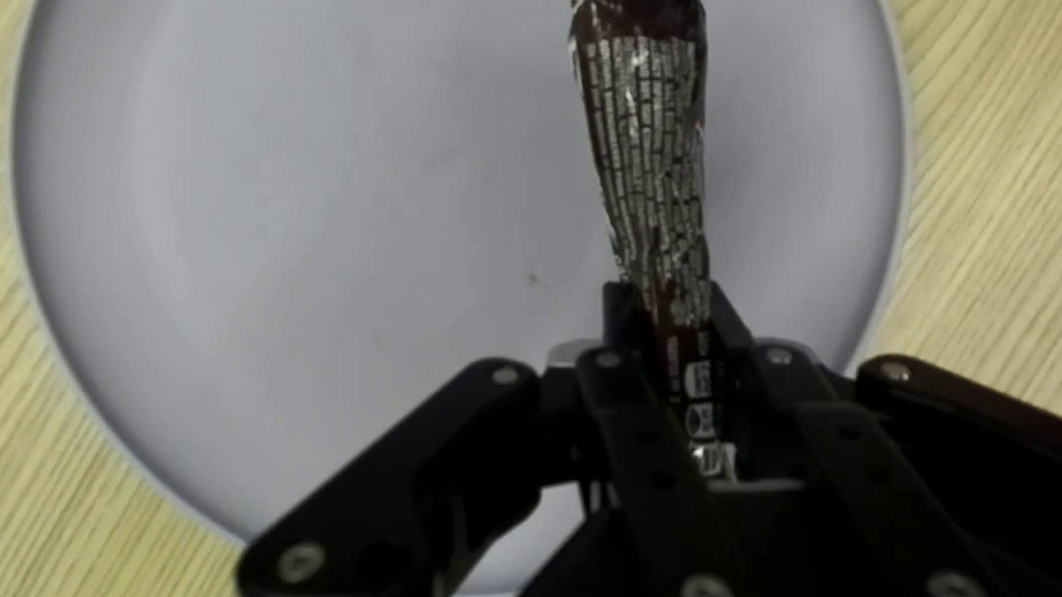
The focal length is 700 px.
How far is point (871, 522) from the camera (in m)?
0.082
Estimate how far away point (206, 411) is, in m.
0.220
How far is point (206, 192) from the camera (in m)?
0.222
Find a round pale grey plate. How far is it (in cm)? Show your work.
Position in the image: (307, 188)
Edges: (19, 228), (899, 228)
Span in the image = 899 - 19 = 880 px
Real span ≈ 26.8 cm
Distance from the camera = focal length * real span / span in the image = 700 * 26.8 / 880 = 21.3 cm
